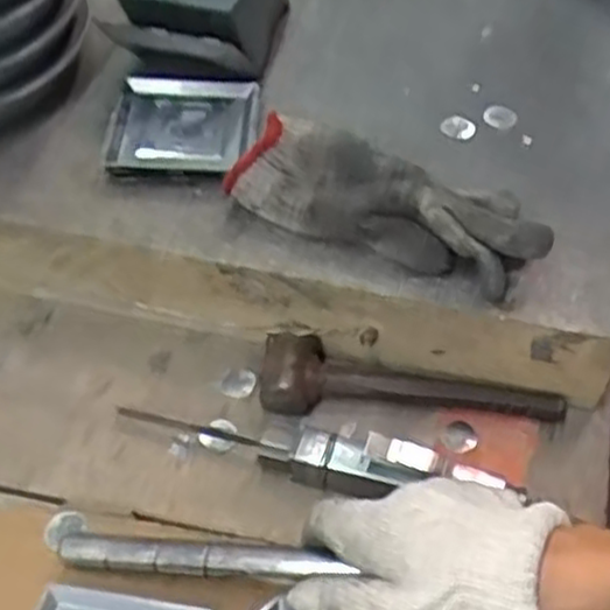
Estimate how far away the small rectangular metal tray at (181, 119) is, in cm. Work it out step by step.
Edges: (109, 125), (256, 133)
True size ≈ 9.7 cm
Apparent size = sqrt((256 - 109)^2 + (133 - 125)^2) = 147 px
Focal length ≈ 860 px
Distance from the camera = focal length * true size / apparent size = 860 * 9.7 / 147 = 56.7 cm
